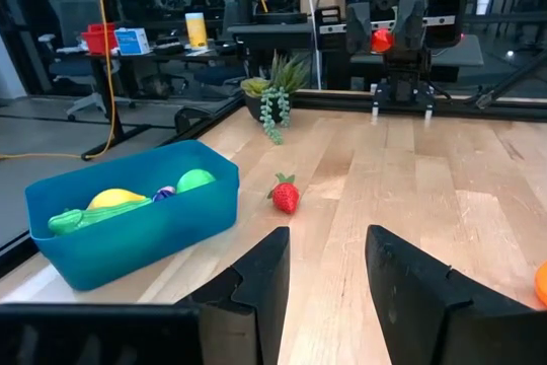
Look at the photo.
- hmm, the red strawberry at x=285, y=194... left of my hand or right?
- left
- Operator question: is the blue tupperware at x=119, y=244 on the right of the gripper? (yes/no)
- no
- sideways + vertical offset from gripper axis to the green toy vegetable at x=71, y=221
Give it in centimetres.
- left 20.9 cm / down 7.3 cm
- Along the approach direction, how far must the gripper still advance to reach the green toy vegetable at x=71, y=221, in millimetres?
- 164 mm
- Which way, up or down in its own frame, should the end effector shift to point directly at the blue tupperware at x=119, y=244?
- down
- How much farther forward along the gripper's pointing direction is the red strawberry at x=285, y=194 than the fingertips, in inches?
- 10.1 in
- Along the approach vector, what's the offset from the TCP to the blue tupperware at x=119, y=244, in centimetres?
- 15.5 cm
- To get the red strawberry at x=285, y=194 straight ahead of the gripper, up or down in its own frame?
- down
